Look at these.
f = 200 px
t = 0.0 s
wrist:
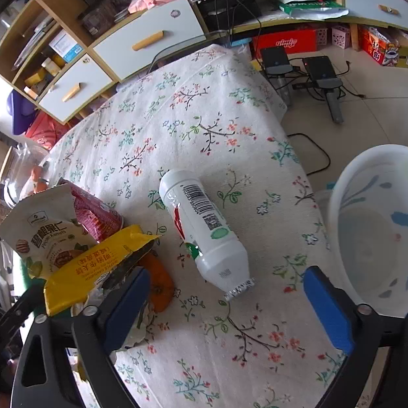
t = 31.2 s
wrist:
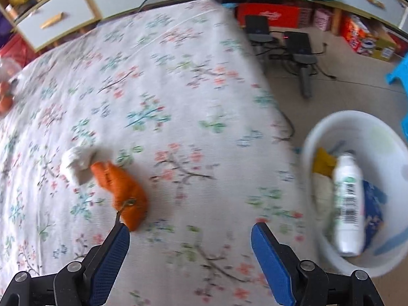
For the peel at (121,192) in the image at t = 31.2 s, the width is 0.026 meters.
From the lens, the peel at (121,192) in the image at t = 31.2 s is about 0.158 meters away.
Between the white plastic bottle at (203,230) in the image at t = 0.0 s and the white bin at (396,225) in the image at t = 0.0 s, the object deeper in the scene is the white bin.
